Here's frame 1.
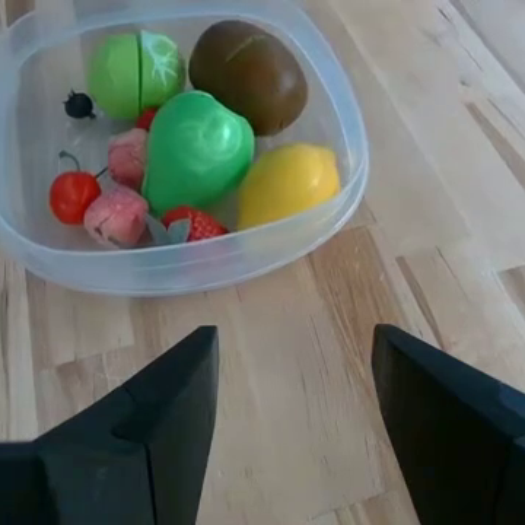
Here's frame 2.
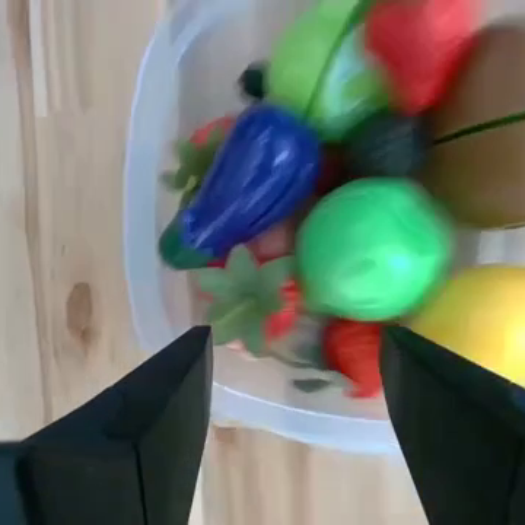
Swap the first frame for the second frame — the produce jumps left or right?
Right.
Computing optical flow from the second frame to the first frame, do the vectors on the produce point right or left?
Left.
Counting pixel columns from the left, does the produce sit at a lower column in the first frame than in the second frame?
Yes.
